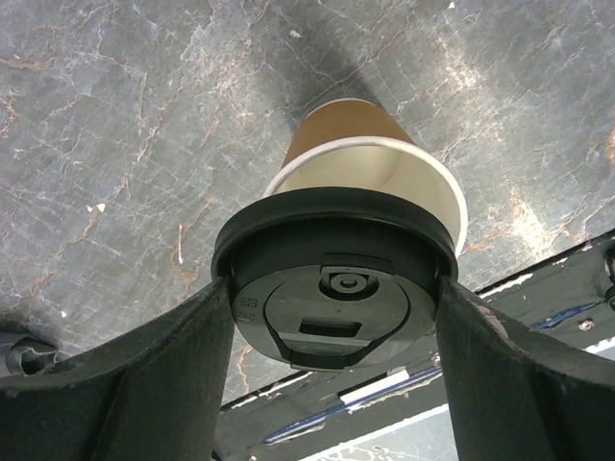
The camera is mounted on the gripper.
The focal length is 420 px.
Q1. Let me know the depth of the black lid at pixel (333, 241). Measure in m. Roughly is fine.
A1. 0.12 m or so.

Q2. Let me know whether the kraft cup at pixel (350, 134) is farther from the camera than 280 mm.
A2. Nope.

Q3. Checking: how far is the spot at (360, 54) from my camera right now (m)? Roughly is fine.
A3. 0.22 m, roughly.

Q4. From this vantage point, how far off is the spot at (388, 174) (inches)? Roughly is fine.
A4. Approximately 9 in.

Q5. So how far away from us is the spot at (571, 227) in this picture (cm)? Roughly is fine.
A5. Approximately 28 cm.

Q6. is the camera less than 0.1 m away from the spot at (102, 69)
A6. Nope.

